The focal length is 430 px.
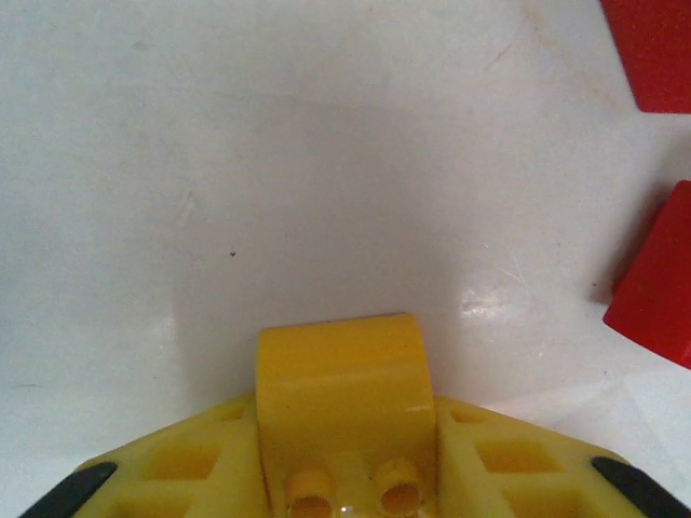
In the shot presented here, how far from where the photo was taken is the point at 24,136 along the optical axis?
0.069 metres

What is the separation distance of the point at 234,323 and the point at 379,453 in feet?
0.121

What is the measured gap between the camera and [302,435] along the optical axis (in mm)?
73

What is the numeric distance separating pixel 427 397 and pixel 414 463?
0.013 m

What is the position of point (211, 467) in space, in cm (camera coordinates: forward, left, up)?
(7.1, 2.3, -3.5)

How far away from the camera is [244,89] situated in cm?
7.0

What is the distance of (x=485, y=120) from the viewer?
0.076m

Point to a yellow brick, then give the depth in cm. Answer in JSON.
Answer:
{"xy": [340, 389], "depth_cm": 7.3}

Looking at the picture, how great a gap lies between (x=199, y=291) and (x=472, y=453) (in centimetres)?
5.6

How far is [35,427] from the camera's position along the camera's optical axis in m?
0.089

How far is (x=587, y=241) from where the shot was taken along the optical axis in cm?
8.7

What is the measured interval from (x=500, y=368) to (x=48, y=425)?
0.326 feet

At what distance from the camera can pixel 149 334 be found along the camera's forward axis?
0.084 meters

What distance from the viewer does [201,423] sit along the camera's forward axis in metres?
0.077

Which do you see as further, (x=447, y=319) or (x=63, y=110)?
(x=447, y=319)

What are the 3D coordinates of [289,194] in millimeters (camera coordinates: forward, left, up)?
(77, 10, 12)

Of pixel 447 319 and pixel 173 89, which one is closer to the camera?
pixel 173 89
